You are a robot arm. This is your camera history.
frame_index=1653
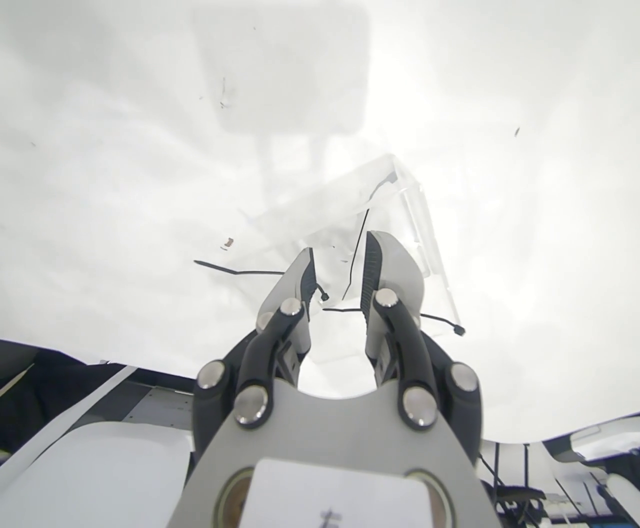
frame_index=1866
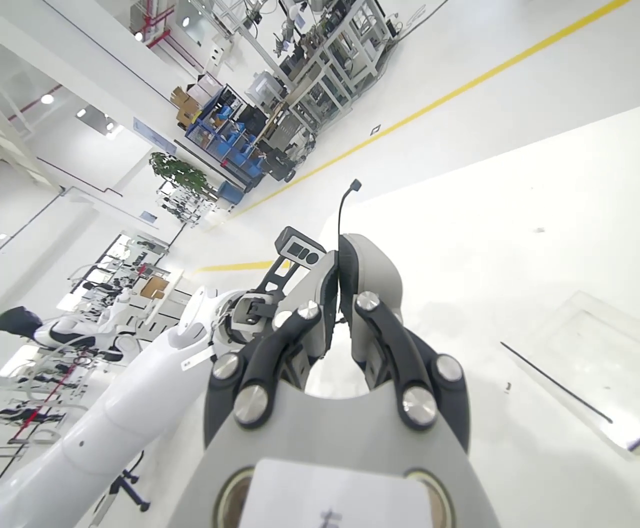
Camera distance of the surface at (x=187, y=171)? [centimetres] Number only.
483.5
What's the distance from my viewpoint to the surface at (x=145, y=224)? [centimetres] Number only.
564.0
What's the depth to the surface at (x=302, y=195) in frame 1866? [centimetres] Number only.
297.9
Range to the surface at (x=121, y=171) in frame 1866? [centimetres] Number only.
524.9
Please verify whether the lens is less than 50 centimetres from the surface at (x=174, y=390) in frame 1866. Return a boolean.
True
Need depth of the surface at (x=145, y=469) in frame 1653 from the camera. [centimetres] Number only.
25.3
